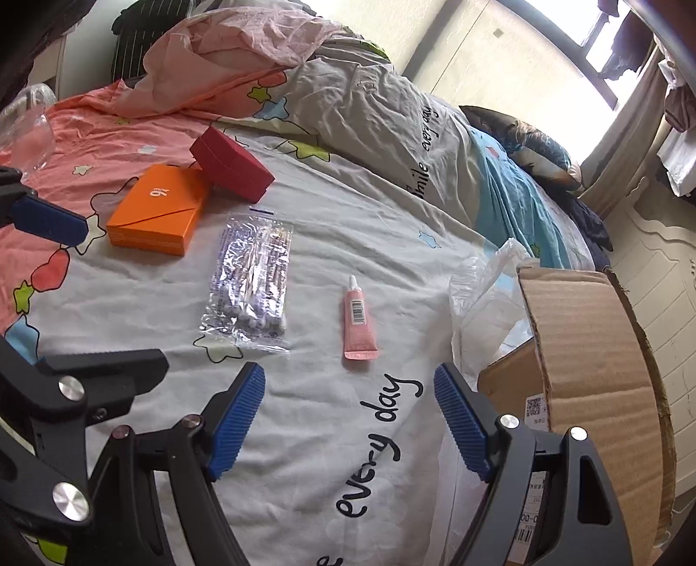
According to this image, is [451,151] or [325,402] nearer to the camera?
[325,402]

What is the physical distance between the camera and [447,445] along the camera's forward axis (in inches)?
6.62

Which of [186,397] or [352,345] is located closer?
[186,397]

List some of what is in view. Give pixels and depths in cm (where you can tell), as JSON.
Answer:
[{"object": "white plastic bag", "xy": [482, 288], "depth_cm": 20.0}, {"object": "pink tube", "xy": [357, 322], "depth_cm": 20.0}, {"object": "dark red box", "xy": [232, 165], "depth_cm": 19.4}, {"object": "orange box", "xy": [158, 209], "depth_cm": 17.0}, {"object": "open cardboard box", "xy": [587, 371]}]

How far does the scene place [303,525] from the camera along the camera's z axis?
10.9 cm

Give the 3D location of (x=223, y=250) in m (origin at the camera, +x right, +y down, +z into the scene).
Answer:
(-0.101, -0.038, 0.196)

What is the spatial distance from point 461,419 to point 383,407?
99mm

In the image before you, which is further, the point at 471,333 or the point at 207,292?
the point at 471,333

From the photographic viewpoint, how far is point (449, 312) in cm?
25.7

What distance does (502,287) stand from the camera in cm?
22.8

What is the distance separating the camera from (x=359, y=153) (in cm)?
34.9

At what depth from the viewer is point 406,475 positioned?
0.490ft

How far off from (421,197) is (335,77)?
0.841ft

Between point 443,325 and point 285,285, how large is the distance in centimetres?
15.1

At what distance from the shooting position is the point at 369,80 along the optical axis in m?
0.342

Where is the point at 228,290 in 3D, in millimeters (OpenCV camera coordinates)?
(-87, -5, 180)

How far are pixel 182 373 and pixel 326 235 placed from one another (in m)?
0.178

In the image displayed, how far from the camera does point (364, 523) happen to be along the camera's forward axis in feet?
0.396
